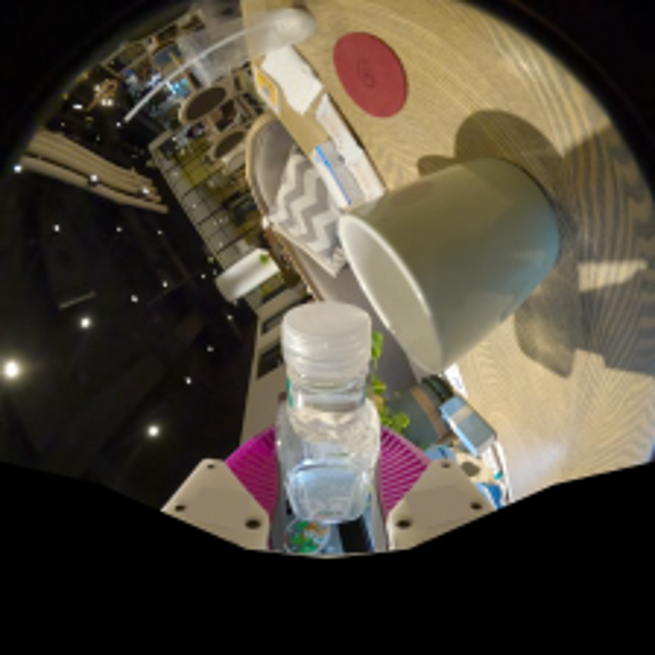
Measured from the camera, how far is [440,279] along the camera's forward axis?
74 mm

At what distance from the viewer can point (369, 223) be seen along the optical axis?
3.22 inches

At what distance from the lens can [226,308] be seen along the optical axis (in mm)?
5105

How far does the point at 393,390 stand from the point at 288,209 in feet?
4.01

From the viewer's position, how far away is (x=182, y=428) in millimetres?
2689

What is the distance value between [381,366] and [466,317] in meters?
1.49

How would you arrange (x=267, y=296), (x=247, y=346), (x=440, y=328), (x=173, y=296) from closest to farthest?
(x=440, y=328)
(x=173, y=296)
(x=247, y=346)
(x=267, y=296)

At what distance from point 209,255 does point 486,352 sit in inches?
247.69

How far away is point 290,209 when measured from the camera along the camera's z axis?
1.05 m

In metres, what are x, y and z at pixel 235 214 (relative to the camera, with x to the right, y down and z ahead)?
(-2.205, -2.664, 5.406)

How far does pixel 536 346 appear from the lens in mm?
148

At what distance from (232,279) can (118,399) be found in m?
3.49

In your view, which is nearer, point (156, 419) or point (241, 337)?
point (156, 419)

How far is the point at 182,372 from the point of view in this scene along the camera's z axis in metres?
3.31

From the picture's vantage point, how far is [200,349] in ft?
13.30

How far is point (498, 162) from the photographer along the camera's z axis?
0.281ft

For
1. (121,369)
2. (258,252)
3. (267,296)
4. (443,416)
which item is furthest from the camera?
(267,296)

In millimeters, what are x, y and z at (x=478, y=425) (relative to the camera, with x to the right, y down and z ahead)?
(234, 154, 326)

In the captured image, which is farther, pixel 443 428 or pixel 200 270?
pixel 200 270

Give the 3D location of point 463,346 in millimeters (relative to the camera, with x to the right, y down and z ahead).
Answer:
(53, 8, 90)

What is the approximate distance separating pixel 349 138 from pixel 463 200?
0.21 m

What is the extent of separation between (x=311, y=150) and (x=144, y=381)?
3260 mm

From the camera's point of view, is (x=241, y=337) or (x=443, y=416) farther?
(x=241, y=337)
